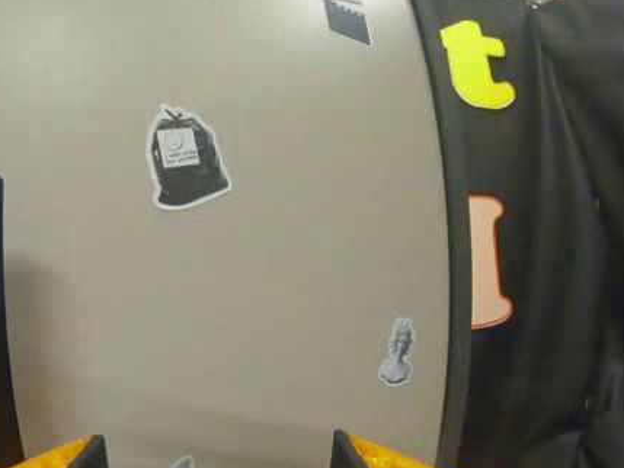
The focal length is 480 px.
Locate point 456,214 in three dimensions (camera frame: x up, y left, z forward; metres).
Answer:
(0.017, -0.112, 0.344)

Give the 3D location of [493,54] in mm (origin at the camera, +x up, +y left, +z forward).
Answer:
(520, -494, 1058)

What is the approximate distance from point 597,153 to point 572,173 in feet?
0.299

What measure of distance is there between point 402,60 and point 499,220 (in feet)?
2.468

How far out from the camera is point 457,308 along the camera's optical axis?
340mm

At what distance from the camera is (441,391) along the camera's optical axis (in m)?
0.332

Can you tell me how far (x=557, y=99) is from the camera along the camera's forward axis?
104.1cm

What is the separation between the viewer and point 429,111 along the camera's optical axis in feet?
1.137

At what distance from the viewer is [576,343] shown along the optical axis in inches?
36.53

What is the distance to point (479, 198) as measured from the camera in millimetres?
978

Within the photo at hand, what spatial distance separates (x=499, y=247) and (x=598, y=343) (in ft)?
1.205

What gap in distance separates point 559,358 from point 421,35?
2.989 feet

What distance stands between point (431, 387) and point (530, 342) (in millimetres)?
784

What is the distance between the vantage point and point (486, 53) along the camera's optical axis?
1057 millimetres

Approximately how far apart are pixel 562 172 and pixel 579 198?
0.281 feet

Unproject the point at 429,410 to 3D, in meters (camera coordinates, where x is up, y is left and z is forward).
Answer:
(-0.149, -0.095, 0.321)

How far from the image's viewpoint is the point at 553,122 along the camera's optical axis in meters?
1.039

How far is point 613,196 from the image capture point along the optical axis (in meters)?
0.888
